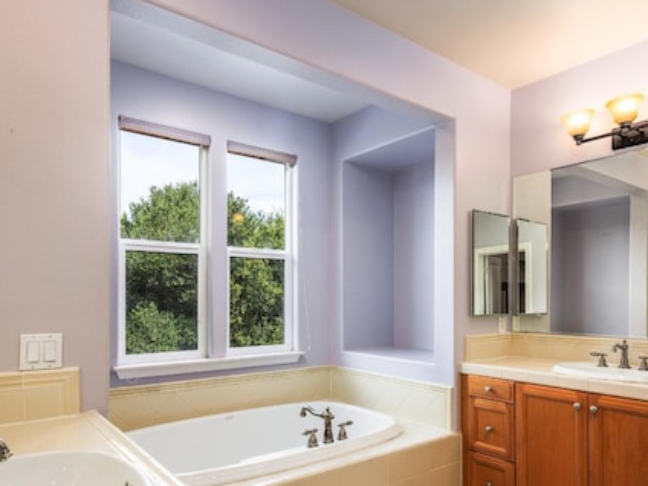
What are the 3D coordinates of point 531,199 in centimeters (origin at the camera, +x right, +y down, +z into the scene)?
(133, -27, 300)

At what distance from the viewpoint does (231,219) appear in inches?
132

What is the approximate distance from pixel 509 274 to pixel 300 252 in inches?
58.7

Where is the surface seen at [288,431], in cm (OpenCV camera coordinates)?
(-24, 128, 314)

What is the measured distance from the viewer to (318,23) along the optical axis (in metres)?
2.30

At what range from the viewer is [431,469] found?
2.48m

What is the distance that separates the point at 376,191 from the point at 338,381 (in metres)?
1.56

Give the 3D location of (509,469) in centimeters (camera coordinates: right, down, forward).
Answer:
(100, 123, 243)

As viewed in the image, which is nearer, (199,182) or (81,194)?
(81,194)

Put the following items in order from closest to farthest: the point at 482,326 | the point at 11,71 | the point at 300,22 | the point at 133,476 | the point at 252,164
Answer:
the point at 133,476
the point at 11,71
the point at 300,22
the point at 482,326
the point at 252,164

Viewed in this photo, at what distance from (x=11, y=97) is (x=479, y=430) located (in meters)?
2.61

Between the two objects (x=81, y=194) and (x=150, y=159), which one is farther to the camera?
(x=150, y=159)

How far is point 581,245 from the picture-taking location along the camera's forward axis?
280 cm

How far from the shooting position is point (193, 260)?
10.4ft

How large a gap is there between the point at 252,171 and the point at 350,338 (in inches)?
56.8

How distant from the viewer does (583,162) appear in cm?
276

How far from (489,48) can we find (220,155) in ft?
5.85

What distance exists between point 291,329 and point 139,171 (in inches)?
58.5

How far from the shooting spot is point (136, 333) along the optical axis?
9.52 ft

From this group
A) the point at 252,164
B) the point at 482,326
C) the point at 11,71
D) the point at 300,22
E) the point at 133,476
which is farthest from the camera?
the point at 252,164

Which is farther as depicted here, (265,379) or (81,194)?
(265,379)

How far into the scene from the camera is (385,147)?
3404 mm

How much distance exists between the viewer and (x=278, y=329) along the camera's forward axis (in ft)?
11.5
